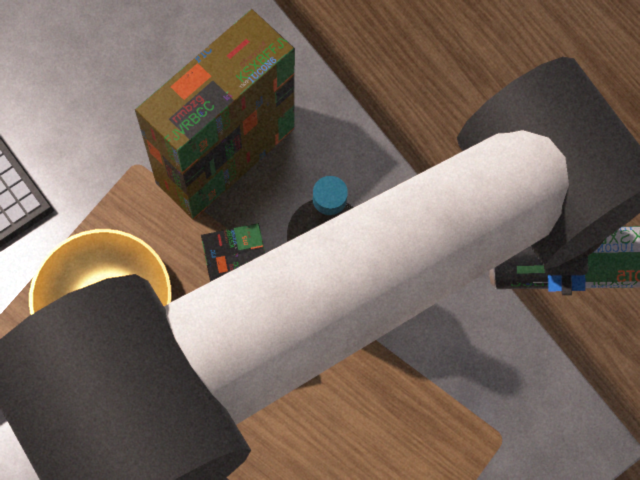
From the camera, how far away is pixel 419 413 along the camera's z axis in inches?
52.22

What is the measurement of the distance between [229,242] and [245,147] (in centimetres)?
10.9

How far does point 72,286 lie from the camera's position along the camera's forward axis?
1.358 m

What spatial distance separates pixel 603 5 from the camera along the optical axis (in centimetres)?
241.2

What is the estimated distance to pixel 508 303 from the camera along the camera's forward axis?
1367 millimetres

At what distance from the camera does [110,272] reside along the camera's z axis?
1.364 metres

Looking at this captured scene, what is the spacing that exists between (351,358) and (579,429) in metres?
0.252

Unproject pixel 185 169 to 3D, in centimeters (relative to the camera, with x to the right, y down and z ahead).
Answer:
(-13.4, -7.0, 125.2)

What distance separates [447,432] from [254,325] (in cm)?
68.2

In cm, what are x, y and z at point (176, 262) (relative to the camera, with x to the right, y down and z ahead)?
(-15.7, 2.5, 137.4)

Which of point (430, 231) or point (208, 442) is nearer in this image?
point (208, 442)

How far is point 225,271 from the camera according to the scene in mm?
1297

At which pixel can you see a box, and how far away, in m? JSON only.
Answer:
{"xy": [220, 113], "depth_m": 1.213}

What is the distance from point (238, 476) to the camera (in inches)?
51.24

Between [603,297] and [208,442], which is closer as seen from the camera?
[208,442]

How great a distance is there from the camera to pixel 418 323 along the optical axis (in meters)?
1.358

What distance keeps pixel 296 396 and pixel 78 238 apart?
0.945ft

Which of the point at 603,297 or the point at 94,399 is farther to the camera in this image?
the point at 603,297
